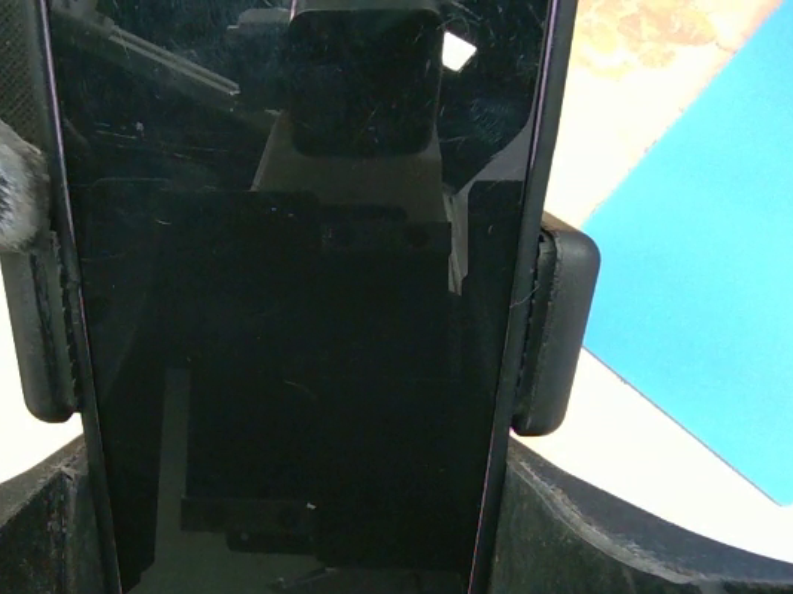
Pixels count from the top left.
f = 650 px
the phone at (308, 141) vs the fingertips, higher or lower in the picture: Higher.
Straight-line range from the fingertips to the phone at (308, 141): 3 inches.
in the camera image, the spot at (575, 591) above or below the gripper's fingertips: Below.
